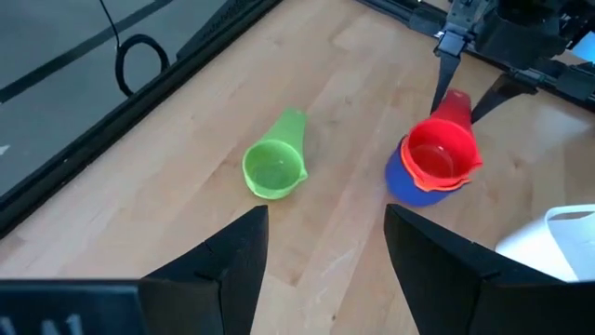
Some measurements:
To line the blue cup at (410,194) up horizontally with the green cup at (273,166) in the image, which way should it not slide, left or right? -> right
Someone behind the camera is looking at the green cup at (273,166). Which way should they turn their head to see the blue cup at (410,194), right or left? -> right
